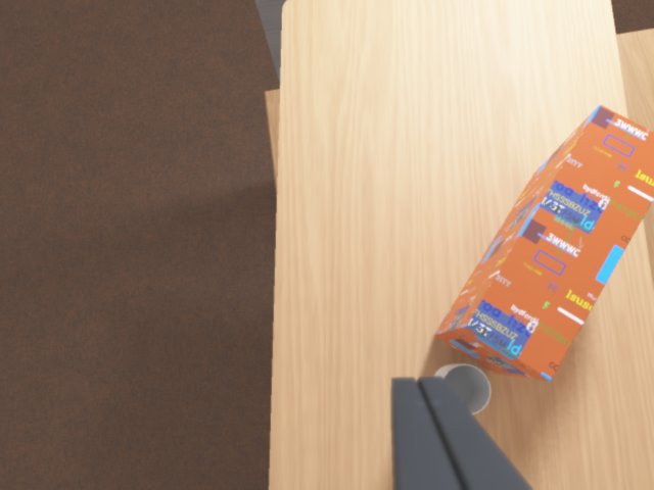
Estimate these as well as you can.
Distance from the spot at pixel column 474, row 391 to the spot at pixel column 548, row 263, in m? About 0.189 metres
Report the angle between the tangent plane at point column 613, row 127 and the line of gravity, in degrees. About 90 degrees
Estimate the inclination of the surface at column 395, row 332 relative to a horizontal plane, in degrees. About 0 degrees
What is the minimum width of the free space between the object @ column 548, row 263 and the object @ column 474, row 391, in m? About 0.012 metres
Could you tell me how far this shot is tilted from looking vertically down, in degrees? About 13 degrees
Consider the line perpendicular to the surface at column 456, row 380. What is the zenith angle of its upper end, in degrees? About 0 degrees
